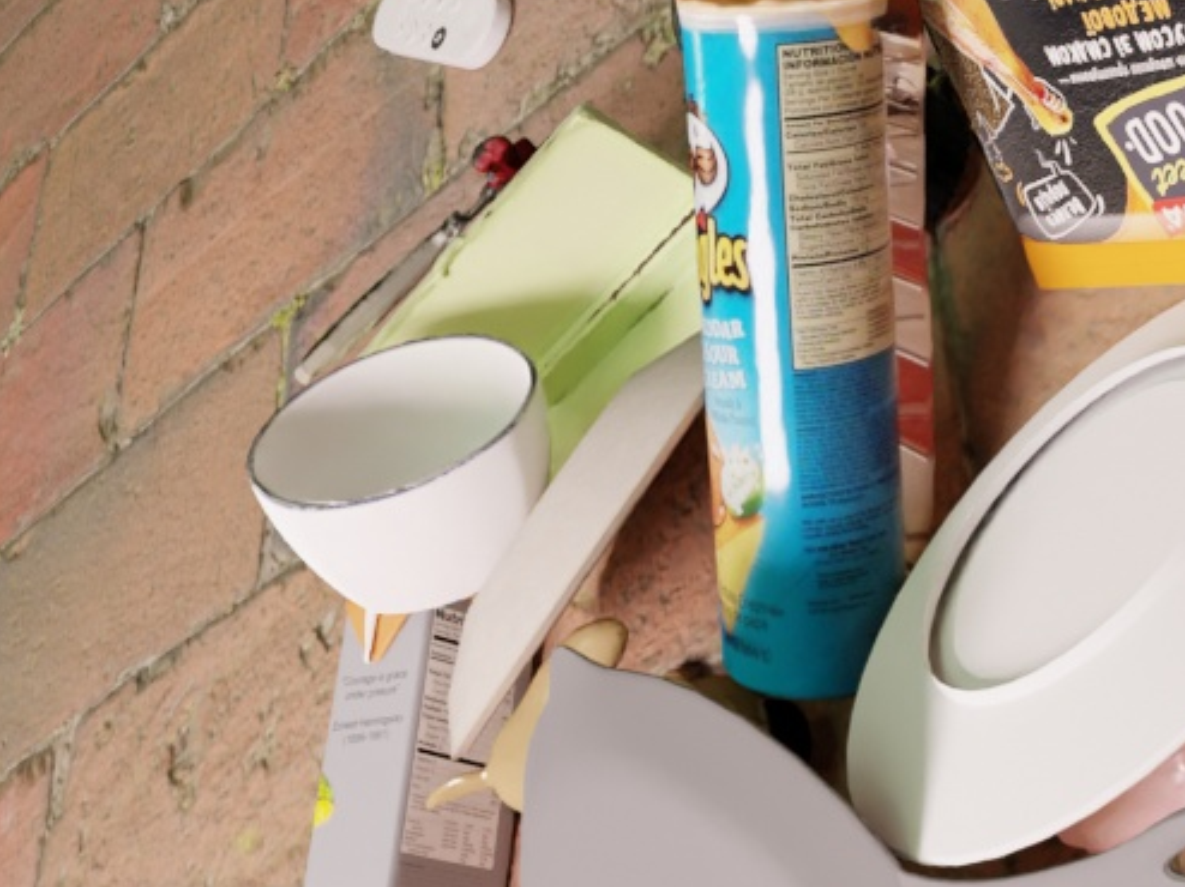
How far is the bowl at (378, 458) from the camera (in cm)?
85.8
